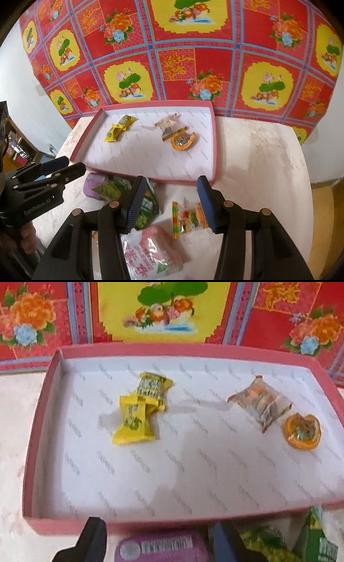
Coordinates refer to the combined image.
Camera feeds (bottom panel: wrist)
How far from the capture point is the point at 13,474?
7.78 inches

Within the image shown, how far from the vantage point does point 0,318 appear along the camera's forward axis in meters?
0.22

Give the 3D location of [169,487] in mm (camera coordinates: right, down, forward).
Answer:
(-2, 48, 206)

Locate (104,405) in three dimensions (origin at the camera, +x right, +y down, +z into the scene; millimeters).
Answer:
(-60, -16, 250)

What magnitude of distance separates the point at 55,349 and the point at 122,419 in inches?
4.10

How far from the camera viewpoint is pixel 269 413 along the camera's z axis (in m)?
0.25

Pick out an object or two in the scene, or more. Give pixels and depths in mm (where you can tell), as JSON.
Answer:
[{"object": "green packet", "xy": [315, 553], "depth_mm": 144}, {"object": "orange jelly cup", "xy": [302, 431], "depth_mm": 241}, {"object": "pink-rimmed tray", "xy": [38, 460], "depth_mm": 190}, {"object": "clear-wrapped snack", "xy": [263, 406]}]

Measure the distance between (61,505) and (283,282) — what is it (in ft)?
0.87

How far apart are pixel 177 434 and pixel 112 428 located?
0.182 feet

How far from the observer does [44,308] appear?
0.738ft

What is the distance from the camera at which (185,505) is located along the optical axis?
0.20 m

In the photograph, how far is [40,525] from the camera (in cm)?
15.4

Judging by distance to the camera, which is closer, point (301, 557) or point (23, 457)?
point (301, 557)

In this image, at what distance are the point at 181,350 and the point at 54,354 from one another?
12.2 centimetres

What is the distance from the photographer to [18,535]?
16.7 centimetres

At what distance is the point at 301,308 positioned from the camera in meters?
0.25

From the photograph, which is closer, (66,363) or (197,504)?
(197,504)

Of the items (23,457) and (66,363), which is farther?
(66,363)
